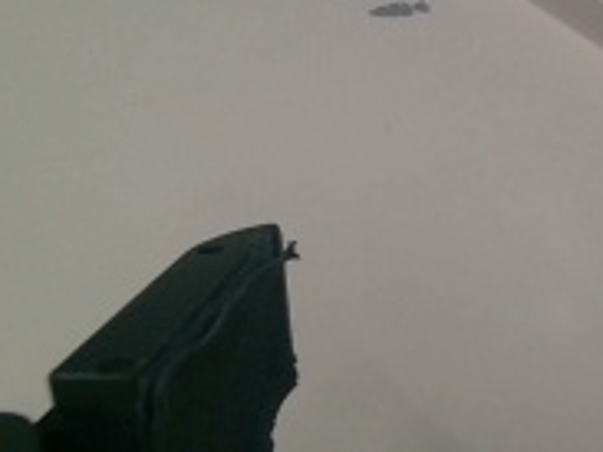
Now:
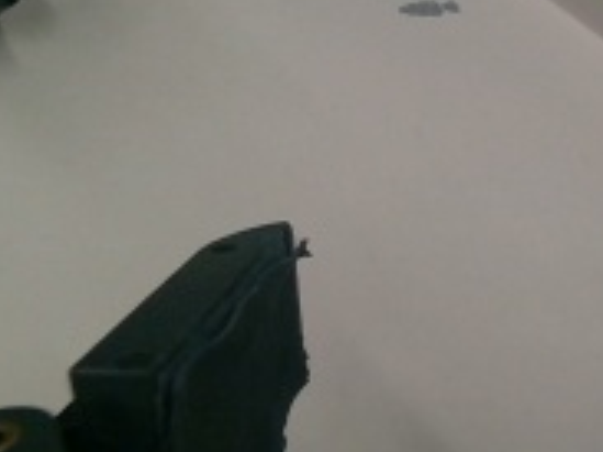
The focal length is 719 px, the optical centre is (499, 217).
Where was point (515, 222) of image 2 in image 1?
[486, 214]
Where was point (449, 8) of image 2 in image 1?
[420, 8]
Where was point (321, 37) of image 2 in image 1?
[292, 44]
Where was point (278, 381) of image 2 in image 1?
on the gripper
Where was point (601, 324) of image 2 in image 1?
[574, 311]
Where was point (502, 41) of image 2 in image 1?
[475, 38]
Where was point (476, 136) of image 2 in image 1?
[447, 132]
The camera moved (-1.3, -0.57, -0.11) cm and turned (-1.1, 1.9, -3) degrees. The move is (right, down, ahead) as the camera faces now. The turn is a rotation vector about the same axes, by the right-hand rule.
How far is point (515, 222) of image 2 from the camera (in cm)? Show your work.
Same point in image 1: (486, 214)
Lens distortion: small
With the camera's turn undone = (486, 214) rotated by (1.1, -1.9, 3) degrees = (463, 199)
Disparity in x = 463 - 515 = -52 px
Pixels from centre = 463 - 499 = -36 px
Depth = (focal length * move right - pixels from centre * move ahead) / disparity = (719 * (-1.3) - (-36) * (-0.11)) / (-52) = (-934.7 - 3.96) / (-52) = -938.66 / (-52) = 18.1 cm
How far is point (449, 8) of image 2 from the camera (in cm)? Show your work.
Same point in image 1: (420, 8)
Lens distortion: small
With the camera's turn undone = (420, 8) rotated by (1.1, -1.9, 3) degrees = (407, -12)
Disparity in x = 407 - 449 = -42 px
Pixels from centre = 407 - 499 = -92 px
Depth = (focal length * move right - pixels from centre * move ahead) / disparity = (719 * (-1.3) - (-92) * (-0.11)) / (-42) = (-934.7 - 10.12) / (-42) = -944.82 / (-42) = 22.5 cm
